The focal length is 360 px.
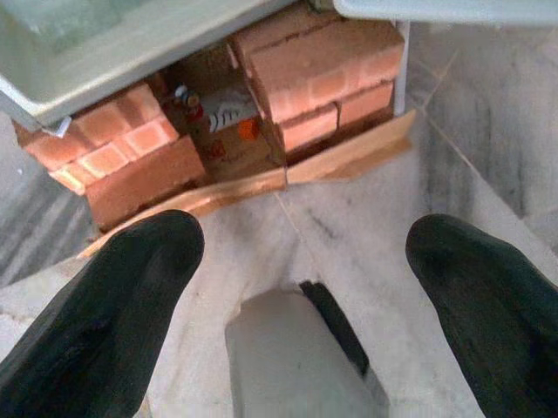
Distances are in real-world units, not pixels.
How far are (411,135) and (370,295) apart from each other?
11.99 inches

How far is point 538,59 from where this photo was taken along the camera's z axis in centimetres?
67.9

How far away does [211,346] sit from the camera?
1.754 feet

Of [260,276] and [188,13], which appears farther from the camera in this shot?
[260,276]

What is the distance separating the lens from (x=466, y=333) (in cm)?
7.5

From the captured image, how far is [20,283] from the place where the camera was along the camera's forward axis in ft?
2.038

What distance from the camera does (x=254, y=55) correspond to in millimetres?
496

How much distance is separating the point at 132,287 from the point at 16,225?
0.774 m

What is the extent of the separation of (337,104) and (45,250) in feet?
1.886

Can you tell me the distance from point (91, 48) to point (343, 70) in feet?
1.118

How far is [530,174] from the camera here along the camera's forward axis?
596 millimetres

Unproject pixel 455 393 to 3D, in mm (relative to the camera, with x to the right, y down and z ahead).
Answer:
(230, 244, 467)

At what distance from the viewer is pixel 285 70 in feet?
1.573

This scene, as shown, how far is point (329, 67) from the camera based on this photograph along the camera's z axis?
0.473 meters

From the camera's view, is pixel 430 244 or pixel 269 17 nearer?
pixel 430 244

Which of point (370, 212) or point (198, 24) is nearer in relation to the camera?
point (198, 24)

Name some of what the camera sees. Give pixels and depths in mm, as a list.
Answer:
- bricks (323, 73): 471 mm

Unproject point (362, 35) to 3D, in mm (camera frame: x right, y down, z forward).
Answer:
(110, -242, 486)
